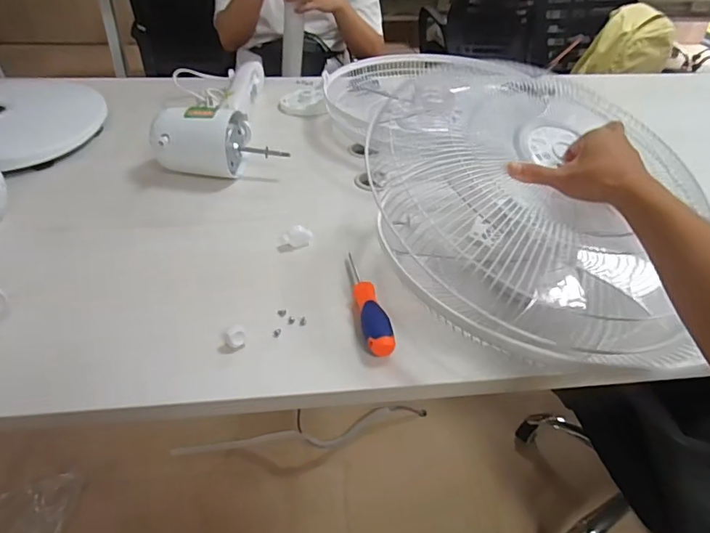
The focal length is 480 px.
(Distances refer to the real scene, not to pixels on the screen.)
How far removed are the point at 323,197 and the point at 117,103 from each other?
590mm

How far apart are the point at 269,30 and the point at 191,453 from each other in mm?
1337

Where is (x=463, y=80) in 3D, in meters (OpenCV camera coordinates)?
(0.244, -0.417, 1.089)

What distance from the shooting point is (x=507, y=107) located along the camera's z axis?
1.034 m

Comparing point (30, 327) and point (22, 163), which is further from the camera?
point (22, 163)

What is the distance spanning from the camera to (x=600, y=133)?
518 millimetres

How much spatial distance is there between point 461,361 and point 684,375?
7.98 inches

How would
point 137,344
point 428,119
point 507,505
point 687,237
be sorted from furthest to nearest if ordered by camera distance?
1. point 507,505
2. point 428,119
3. point 137,344
4. point 687,237

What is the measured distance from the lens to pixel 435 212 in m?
0.701

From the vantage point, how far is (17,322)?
0.564 m

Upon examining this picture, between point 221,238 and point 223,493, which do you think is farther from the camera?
point 223,493

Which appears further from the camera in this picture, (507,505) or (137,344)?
(507,505)

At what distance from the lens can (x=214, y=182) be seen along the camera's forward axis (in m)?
0.841

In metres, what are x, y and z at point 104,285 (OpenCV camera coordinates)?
(-0.318, 0.024, 0.616)

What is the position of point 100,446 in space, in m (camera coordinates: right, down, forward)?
(-0.661, 0.469, 1.259)

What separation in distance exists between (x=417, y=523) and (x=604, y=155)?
1.017 m

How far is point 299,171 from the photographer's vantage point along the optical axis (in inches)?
34.45

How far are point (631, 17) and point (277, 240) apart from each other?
5.134 ft

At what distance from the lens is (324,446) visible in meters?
1.305

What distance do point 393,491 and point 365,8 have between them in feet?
4.949

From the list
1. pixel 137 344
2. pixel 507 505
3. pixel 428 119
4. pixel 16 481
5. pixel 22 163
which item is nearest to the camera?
pixel 137 344

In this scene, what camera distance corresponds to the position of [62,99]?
3.443 ft

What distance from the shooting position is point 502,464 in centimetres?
128.9
